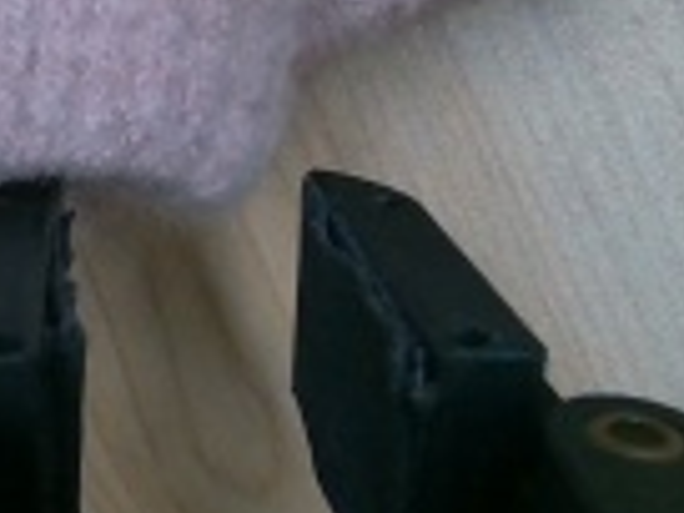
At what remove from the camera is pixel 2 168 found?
0.305 feet

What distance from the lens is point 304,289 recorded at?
9.6 centimetres

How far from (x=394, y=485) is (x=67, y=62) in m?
0.049

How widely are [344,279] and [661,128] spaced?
0.060 meters

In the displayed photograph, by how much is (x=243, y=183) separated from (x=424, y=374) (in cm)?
2.8

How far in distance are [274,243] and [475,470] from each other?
5.2 centimetres

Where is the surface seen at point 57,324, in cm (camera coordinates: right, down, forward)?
(-2.1, 0.5, 7.7)

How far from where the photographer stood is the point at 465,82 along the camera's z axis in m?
0.128

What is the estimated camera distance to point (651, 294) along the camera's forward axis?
0.439 feet

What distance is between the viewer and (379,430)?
3.19 inches

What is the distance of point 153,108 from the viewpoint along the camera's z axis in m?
0.103

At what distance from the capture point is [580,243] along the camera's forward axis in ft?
0.432

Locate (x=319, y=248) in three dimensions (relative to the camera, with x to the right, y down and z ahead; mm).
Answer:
(-2, -1, 92)

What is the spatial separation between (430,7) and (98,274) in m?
0.047

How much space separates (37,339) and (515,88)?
73 millimetres

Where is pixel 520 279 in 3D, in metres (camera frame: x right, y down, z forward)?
(0.019, 0.002, 0.131)

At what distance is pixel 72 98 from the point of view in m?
0.100

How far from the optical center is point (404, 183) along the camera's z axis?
5.01 inches
